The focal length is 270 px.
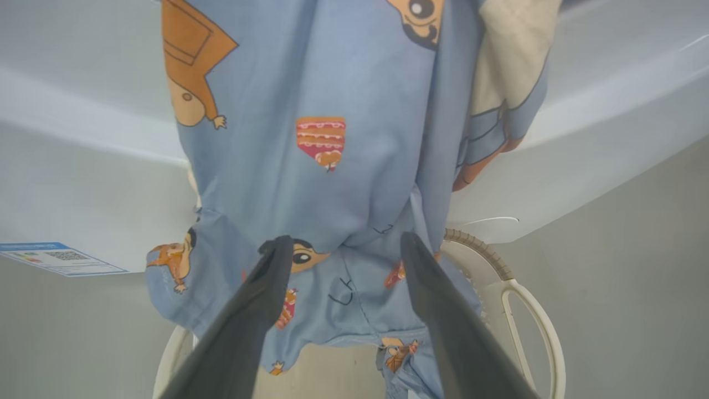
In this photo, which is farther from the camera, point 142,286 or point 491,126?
point 142,286

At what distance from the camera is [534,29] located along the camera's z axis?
0.09m

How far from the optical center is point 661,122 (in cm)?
18.6

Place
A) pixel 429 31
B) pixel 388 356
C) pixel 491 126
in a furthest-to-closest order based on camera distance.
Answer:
pixel 388 356
pixel 491 126
pixel 429 31

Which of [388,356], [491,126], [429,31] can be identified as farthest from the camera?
[388,356]

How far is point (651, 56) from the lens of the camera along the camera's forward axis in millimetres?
141

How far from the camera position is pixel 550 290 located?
0.41m

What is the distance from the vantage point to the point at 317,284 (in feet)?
0.45

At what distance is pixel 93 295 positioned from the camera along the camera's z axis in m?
0.31

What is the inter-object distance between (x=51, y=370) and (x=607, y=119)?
54.9 cm

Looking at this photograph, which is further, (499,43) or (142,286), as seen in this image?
(142,286)

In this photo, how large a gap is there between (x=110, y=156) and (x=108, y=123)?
0.060 ft

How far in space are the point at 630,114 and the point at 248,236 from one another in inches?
9.40

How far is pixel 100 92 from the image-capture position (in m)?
0.12

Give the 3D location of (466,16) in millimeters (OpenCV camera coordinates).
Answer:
(39, -61, 94)

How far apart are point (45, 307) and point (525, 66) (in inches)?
19.45

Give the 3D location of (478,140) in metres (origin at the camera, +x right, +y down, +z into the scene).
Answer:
(0.058, -0.024, 0.128)

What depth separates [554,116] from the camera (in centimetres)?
17.2

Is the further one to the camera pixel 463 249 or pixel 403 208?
pixel 463 249

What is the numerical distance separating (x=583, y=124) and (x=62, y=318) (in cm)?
52.6

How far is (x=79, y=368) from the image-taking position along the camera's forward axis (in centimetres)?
27.8

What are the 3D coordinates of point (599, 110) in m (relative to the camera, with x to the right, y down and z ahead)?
(0.150, -0.050, 0.163)

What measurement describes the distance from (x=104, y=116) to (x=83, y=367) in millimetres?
323
